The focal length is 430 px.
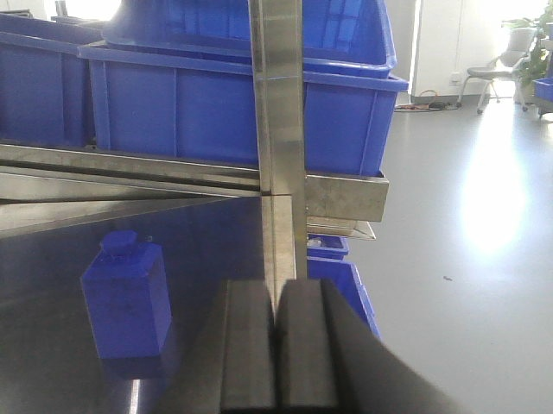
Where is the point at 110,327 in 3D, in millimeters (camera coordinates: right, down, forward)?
(-116, 95, 305)

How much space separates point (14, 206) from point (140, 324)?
0.395 meters

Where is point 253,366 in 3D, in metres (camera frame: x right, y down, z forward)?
(-0.004, 0.033, 0.082)

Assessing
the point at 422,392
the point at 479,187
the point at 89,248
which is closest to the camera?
the point at 422,392

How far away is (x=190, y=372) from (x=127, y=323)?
0.816 ft

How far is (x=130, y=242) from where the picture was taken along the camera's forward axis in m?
0.305

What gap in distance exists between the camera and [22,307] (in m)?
0.374

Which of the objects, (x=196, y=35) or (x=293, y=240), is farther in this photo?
(x=196, y=35)

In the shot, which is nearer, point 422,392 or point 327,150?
point 422,392

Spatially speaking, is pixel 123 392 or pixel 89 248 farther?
pixel 89 248

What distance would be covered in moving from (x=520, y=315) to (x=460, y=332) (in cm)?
22.7

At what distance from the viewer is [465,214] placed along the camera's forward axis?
213.0cm

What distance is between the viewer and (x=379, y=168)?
684mm

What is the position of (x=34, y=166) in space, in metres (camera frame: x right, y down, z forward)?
(-0.350, -0.039, 0.632)

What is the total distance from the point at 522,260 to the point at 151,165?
160.0 cm

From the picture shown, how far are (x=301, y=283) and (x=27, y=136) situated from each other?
2.383 feet

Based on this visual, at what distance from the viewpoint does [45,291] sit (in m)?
0.397

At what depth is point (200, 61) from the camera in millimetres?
598

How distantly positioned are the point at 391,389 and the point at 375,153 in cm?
61.9

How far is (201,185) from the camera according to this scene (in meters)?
0.633

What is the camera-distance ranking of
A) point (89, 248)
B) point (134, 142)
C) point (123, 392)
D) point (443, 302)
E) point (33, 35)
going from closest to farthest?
1. point (123, 392)
2. point (89, 248)
3. point (134, 142)
4. point (33, 35)
5. point (443, 302)

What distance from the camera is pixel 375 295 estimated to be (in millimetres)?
1543

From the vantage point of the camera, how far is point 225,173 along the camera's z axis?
63.6 cm
